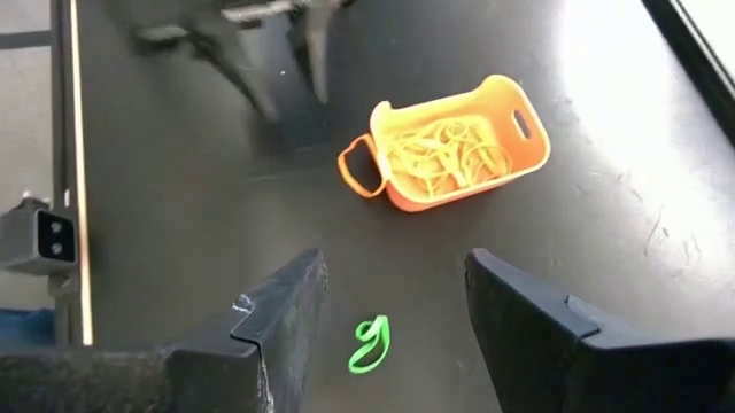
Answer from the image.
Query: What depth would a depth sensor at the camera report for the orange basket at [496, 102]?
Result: About 0.381 m
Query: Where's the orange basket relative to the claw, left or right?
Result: Right
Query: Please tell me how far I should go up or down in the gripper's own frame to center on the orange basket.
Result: Up: 0.022 m
